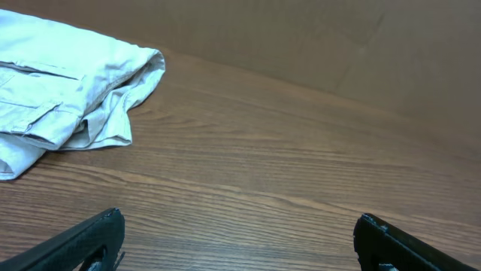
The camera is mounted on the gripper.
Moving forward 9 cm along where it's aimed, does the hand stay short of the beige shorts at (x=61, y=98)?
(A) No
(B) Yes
(B)
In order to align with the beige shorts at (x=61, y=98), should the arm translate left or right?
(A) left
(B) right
(A)
